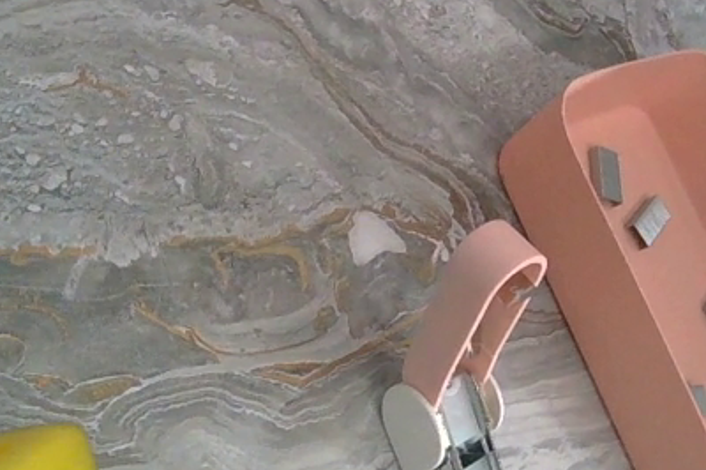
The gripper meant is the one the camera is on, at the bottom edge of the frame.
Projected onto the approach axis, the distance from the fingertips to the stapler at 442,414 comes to 8 centimetres.
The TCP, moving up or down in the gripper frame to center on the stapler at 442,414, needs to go 7 centimetres down.
